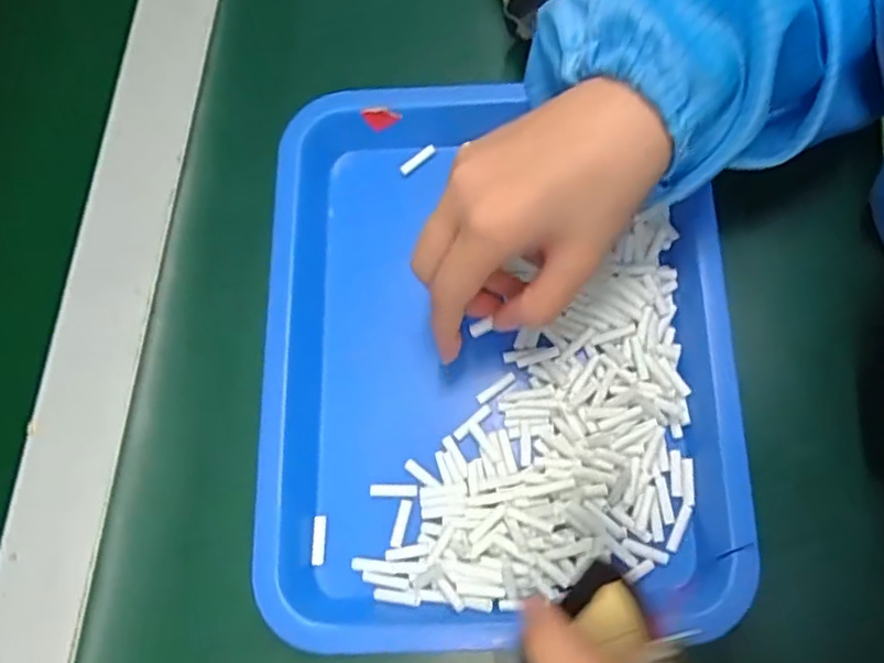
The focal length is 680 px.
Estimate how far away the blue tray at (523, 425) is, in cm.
35.0
